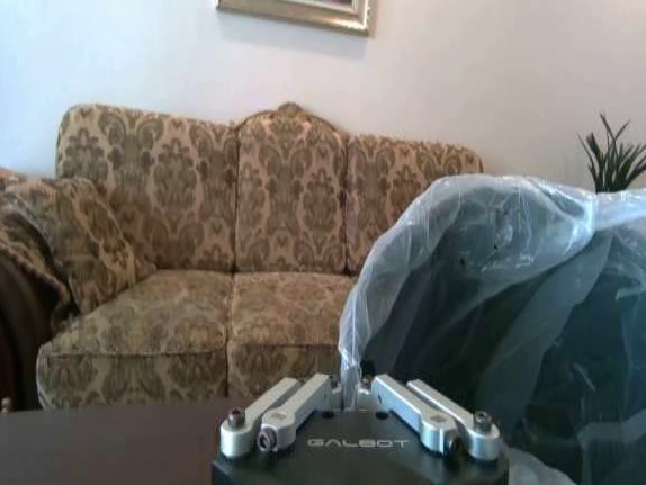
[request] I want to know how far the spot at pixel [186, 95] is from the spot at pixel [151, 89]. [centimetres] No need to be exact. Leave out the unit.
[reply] 17
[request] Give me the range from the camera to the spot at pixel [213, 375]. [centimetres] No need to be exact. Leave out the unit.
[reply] 114
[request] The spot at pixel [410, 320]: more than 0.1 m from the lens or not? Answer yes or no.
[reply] yes
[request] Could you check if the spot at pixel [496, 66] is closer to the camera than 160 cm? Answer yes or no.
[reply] no
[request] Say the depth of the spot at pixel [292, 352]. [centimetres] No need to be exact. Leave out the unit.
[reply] 117
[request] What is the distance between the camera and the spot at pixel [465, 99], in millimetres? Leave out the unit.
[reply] 2196
